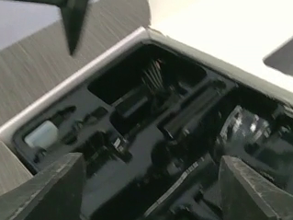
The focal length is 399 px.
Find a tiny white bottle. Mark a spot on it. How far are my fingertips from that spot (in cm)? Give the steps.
Where the fingertips would meet: pixel (145, 164), depth ~ 14.9 cm
Tiny white bottle: pixel (40, 136), depth ~ 38.9 cm
Ahead = object depth - fingertip depth = 38.9 - 14.9 = 24.0 cm
Right of the fingertips ~ -10.9 cm
Down from the fingertips ~ 0.0 cm
Straight-line distance = sqrt(ahead**2 + right**2 + down**2) = sqrt(24.0**2 + (-10.9)**2 + 0.0**2) = 26.4 cm
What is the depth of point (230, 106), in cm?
37.8
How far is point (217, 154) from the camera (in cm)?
34.6
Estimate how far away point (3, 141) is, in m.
0.392
